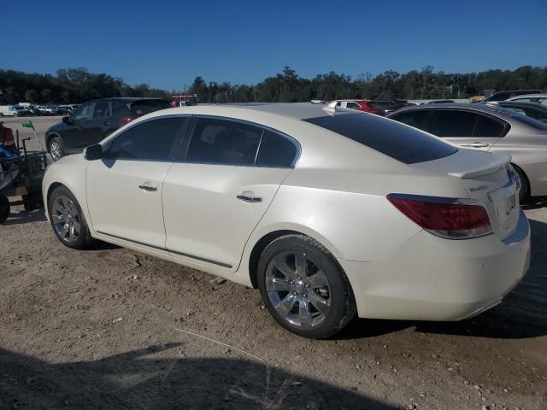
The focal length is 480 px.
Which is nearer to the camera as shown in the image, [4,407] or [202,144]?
[4,407]

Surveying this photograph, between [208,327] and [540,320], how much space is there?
2.43m

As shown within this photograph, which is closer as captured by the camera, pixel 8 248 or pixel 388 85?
pixel 8 248

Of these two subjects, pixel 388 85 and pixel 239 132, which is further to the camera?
pixel 388 85

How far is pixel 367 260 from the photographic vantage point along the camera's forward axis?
2.82 m

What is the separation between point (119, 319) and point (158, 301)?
0.40 m

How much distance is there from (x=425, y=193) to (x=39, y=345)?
2716mm

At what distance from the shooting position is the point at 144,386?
109 inches

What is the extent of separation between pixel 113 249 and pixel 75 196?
0.70 meters

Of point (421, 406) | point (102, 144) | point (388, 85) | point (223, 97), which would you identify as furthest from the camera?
point (388, 85)

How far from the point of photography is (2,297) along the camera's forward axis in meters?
4.00

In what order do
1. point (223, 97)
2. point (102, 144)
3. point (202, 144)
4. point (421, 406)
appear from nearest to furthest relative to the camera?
point (421, 406) < point (202, 144) < point (102, 144) < point (223, 97)

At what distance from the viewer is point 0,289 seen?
4160mm

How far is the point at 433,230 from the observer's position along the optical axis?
267 centimetres

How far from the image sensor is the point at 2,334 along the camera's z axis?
11.1 ft

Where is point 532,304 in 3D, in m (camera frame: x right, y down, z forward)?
(2.03, 0.78, 3.72)

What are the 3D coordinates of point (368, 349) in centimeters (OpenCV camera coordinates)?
(63, 96, 315)

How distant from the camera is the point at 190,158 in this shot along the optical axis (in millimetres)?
3846

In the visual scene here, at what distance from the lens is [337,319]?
304 centimetres

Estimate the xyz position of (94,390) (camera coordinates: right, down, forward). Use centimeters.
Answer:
(-103, 106, 272)

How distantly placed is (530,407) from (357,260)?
3.91 feet

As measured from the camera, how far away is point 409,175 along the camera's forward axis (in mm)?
2852

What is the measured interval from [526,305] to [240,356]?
7.52 feet
